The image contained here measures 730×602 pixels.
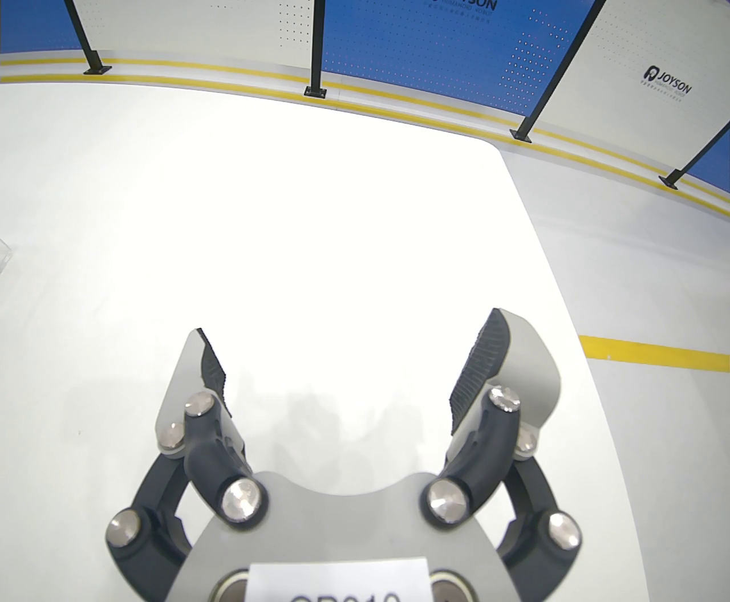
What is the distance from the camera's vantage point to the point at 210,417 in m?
0.078

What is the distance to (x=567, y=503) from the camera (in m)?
0.183

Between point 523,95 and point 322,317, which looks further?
point 523,95

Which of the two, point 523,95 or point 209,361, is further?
point 523,95

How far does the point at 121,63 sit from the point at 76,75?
0.261 meters

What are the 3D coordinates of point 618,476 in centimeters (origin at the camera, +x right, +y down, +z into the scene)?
(20.3, 13.3, 19.7)

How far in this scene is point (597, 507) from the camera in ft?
0.600

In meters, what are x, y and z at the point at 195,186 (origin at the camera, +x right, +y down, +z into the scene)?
(-0.174, -0.126, 0.295)

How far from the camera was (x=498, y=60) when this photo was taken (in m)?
1.548

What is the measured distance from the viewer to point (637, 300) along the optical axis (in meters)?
1.297

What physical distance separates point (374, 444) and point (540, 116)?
8.754ft

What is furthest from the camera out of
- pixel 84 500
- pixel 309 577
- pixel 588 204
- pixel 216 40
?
pixel 588 204

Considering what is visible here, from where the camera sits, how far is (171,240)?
25.2cm

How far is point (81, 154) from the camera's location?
0.296 meters

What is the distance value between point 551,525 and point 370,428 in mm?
137

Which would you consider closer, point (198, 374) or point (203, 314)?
point (198, 374)

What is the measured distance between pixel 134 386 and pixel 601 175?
9.482 feet

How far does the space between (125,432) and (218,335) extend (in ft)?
0.261

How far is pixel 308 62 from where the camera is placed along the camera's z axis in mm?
1480

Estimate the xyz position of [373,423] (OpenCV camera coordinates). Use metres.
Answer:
(0.012, 0.085, 0.194)

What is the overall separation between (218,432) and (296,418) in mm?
123

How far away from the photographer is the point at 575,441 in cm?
20.6

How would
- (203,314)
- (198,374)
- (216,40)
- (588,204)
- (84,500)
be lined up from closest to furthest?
(198,374) < (84,500) < (203,314) < (216,40) < (588,204)
